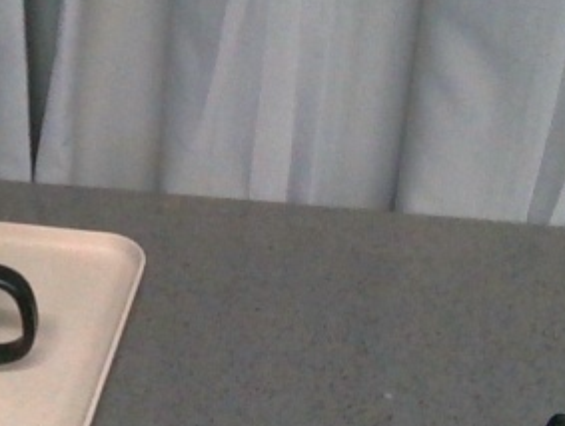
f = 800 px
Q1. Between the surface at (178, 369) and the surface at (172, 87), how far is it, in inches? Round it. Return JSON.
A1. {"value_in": 9}

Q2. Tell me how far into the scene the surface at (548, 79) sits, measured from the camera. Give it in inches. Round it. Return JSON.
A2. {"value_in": 22}

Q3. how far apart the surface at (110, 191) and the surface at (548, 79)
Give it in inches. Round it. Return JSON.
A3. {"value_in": 13}

